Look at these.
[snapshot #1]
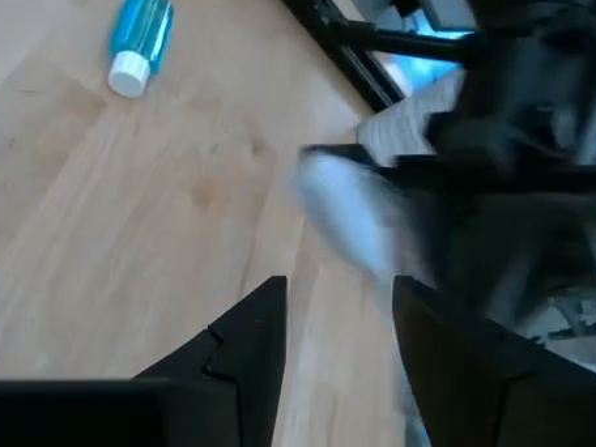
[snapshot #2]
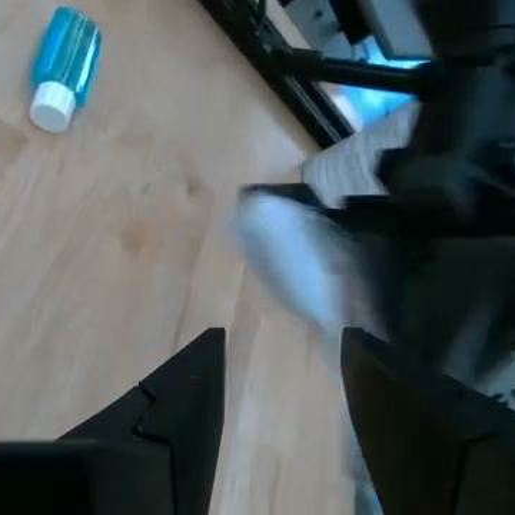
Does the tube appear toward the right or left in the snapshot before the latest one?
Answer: Left
